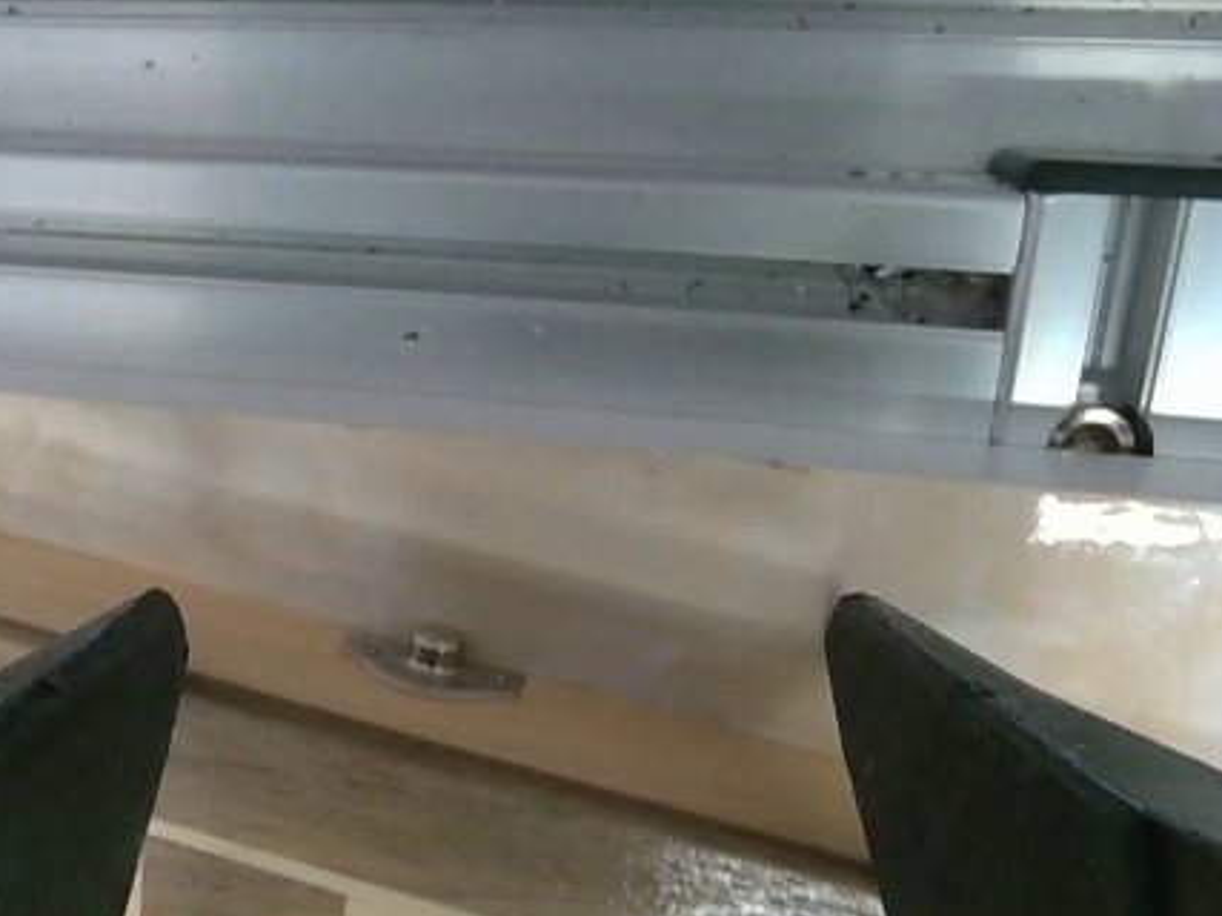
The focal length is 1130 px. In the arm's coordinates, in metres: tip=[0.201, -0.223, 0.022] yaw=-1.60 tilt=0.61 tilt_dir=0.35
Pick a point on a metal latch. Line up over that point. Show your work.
Metal latch: pixel (430, 662)
Where the gripper would land: (527, 575)
Gap right in the image ≈ -0.014 m
Gap up in the image ≈ -0.013 m
Image right, in the arm's axes = (cos(yaw), sin(yaw)) = (cos(-1.60), sin(-1.60)) = (-0.029, -1.000)
Image up, in the arm's axes = (-sin(yaw), cos(yaw)) = (1.000, -0.029)
Move = gap right * image right + gap up * image up = -0.014 * (-0.029, -1.000) + (-0.013) * (1.000, -0.029) = (-0.013, 0.014) m
Goal = tip + move = (0.201, -0.223) + (-0.013, 0.014) = (0.188, -0.209) m
Distance to move = sqrt((-0.013)^2 + 0.014^2) = 0.019 m
Lined up before moving (within 0.02 m)? 0.019 < 0.02, so yes
